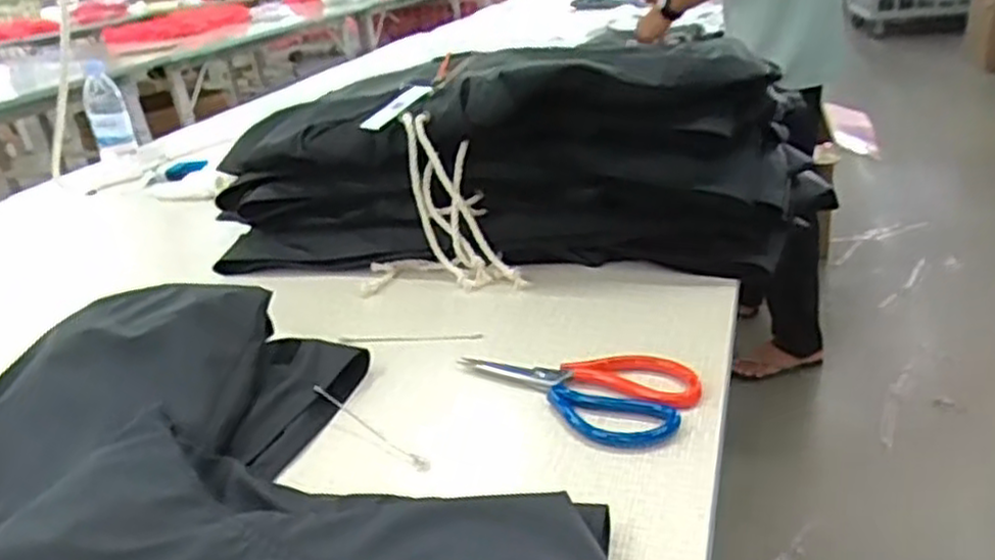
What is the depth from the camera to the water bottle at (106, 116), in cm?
136.4
